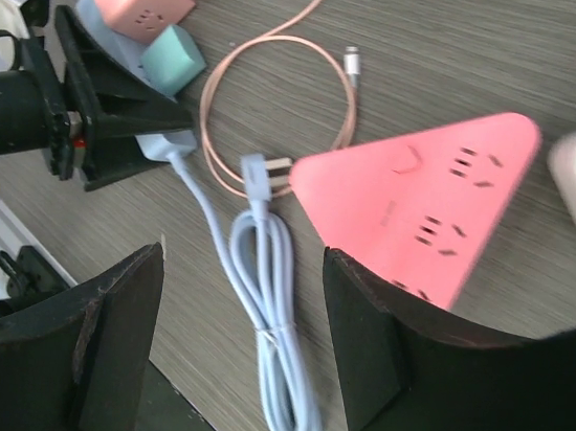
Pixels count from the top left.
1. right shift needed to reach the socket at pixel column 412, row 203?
yep
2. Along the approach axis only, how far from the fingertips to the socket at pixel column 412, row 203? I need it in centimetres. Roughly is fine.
7 cm
